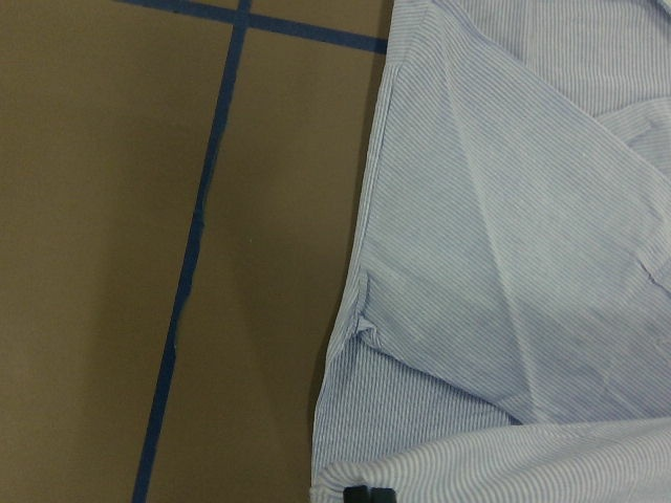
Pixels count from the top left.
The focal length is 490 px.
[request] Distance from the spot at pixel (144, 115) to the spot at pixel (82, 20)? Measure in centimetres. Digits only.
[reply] 8.3
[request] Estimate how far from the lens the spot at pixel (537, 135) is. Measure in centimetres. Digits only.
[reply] 32.7
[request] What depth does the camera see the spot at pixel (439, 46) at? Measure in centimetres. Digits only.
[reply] 32.8
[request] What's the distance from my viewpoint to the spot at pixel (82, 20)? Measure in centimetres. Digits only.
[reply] 34.6
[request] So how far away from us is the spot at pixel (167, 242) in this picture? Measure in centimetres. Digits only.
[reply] 34.2
